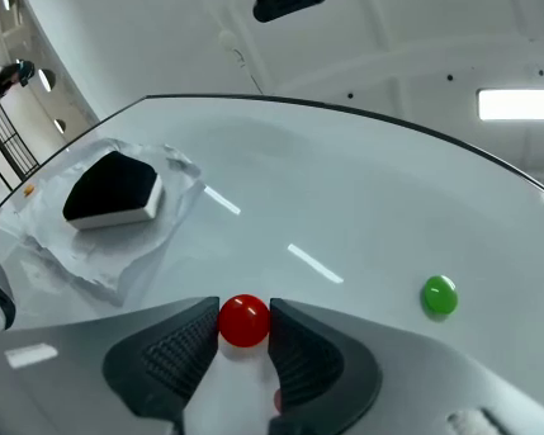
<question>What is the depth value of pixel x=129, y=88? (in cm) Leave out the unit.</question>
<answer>172.5</answer>
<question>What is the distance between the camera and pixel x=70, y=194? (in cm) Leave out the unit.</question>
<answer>14.5</answer>
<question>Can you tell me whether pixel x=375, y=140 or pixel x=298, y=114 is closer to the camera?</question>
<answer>pixel x=375, y=140</answer>
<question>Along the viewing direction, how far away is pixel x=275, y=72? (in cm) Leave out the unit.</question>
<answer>202.3</answer>
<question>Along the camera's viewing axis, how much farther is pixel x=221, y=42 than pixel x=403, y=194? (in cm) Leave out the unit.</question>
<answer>117.0</answer>
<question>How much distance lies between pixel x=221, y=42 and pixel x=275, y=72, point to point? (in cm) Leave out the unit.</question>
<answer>85.8</answer>
